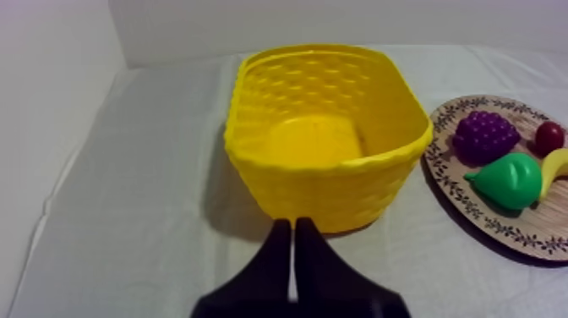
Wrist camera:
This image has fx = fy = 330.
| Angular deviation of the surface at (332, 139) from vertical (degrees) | 89 degrees |
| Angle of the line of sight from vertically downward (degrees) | 47 degrees |
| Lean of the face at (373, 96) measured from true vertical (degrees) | 15 degrees |
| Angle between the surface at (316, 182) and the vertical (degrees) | 1 degree |
